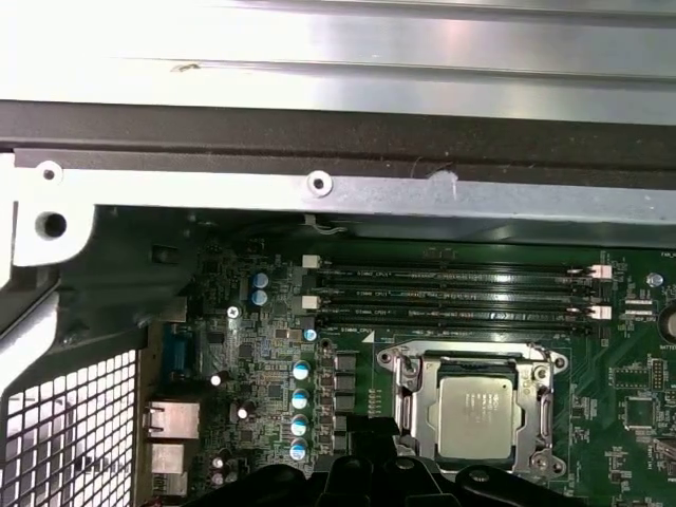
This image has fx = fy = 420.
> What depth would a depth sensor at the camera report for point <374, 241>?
about 0.226 m
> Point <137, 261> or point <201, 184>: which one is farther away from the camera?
point <137, 261>
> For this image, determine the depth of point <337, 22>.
about 0.254 m
